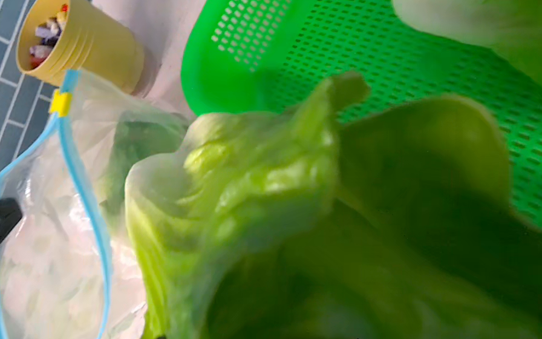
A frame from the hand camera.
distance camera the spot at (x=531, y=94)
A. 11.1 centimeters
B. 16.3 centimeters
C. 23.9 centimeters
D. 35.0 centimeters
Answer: D. 35.0 centimeters
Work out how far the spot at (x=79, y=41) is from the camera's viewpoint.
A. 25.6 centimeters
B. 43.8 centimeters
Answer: B. 43.8 centimeters
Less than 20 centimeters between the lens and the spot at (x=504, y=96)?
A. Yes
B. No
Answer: B. No
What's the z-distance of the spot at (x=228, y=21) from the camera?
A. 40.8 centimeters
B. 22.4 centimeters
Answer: A. 40.8 centimeters
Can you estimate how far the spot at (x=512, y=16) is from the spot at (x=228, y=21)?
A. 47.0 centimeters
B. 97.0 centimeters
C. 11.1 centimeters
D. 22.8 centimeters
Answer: D. 22.8 centimeters
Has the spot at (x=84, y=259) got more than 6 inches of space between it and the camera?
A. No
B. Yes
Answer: B. Yes
